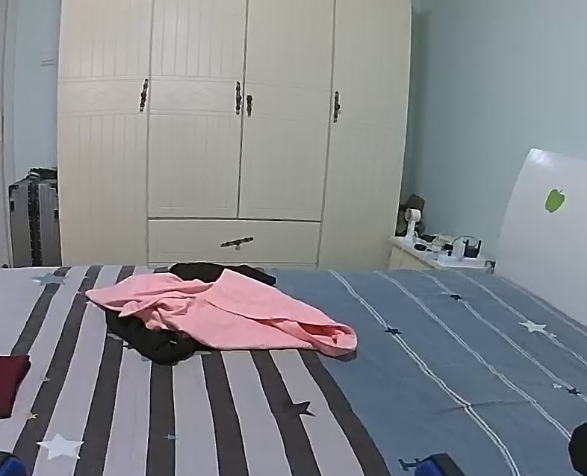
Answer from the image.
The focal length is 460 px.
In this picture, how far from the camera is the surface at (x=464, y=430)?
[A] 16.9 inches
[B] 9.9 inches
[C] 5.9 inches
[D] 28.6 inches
D
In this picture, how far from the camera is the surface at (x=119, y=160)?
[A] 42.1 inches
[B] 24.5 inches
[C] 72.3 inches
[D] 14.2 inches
C
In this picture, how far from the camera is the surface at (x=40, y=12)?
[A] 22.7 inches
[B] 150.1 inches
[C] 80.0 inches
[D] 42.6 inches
C
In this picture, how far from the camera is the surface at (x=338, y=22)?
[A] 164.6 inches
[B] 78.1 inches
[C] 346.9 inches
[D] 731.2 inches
B
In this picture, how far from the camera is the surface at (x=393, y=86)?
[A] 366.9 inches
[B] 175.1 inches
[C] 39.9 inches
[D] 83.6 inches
D
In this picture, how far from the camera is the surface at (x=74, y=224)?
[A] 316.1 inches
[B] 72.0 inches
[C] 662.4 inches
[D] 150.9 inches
B
